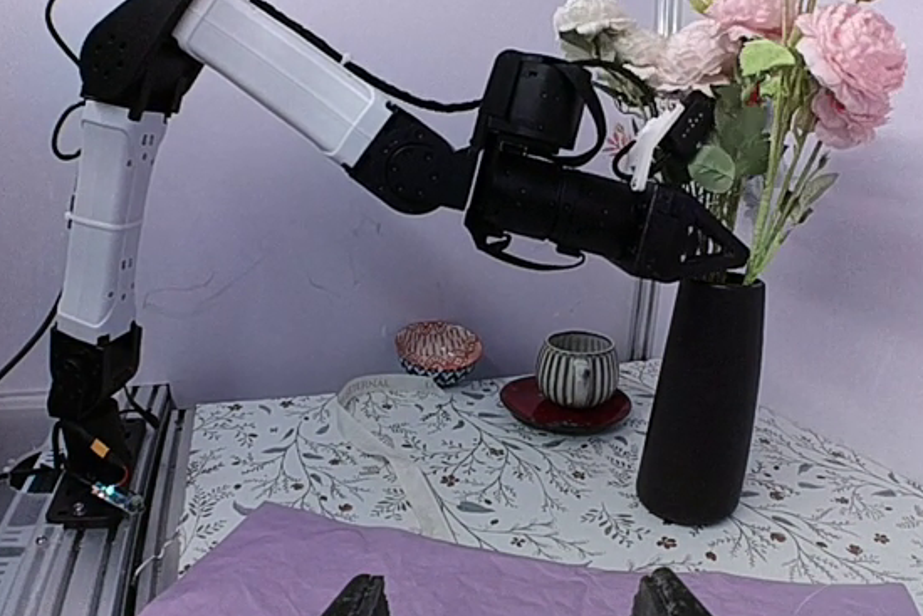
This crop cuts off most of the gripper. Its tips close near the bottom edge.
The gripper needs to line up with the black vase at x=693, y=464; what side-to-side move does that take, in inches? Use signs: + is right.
6.2
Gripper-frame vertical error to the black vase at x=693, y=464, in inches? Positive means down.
8.7
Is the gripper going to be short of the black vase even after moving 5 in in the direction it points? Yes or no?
Yes
